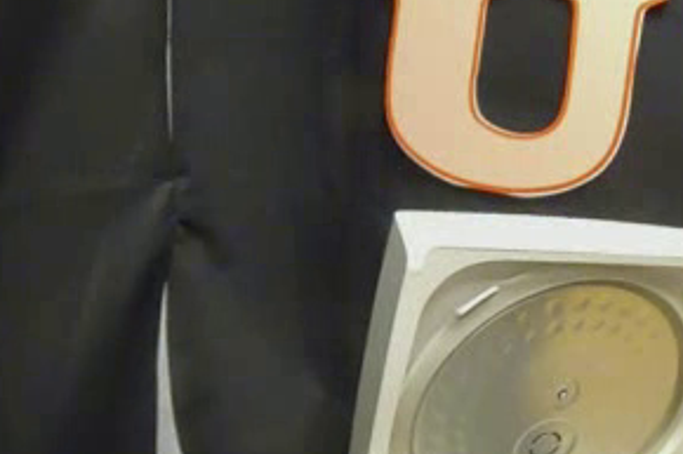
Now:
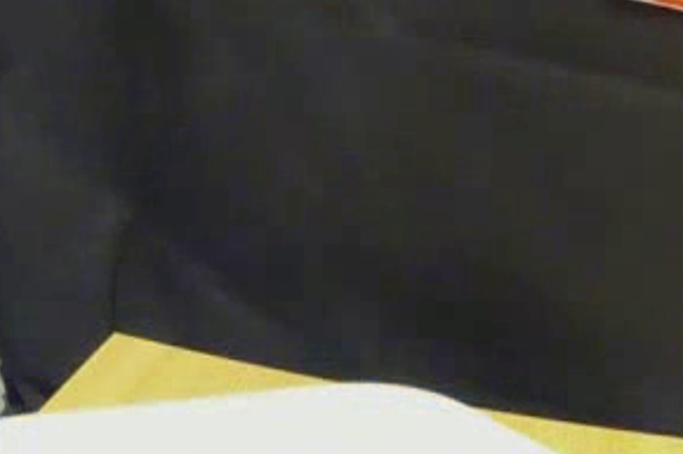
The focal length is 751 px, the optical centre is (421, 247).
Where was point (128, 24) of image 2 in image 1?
[359, 234]
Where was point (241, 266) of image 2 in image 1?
hidden
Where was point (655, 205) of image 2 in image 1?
out of view
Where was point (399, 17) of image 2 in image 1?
hidden
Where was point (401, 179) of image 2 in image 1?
hidden
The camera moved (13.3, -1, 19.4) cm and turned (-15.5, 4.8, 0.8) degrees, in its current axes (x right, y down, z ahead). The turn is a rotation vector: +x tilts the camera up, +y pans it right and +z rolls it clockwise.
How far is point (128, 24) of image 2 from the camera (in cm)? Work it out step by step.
In image 1: (359, 234)
Lens distortion: too large to triangulate
Estimated depth ≈ 65.7 cm
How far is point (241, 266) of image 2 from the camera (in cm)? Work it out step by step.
In image 1: hidden, so can't triangulate
Estimated depth ≈ 72.8 cm
